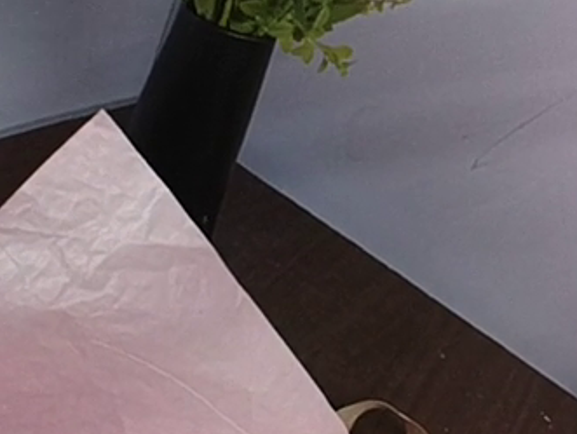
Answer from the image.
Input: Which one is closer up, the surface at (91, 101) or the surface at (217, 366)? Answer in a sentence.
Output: From the camera's viewpoint, the closer of the surface at (91, 101) and the surface at (217, 366) is the surface at (217, 366).
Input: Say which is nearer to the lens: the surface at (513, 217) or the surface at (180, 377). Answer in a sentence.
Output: When the surface at (513, 217) and the surface at (180, 377) are compared by distance to the camera, the closer is the surface at (180, 377).
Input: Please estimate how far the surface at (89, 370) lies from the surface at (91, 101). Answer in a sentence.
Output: A straight line from the surface at (89, 370) to the surface at (91, 101) would be 53.2 cm long.
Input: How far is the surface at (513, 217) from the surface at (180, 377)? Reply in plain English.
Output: Straight-line distance, the surface at (513, 217) to the surface at (180, 377): 46.2 cm.
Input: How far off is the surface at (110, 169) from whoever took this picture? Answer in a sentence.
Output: The distance between the lens and the surface at (110, 169) is 21.9 cm.
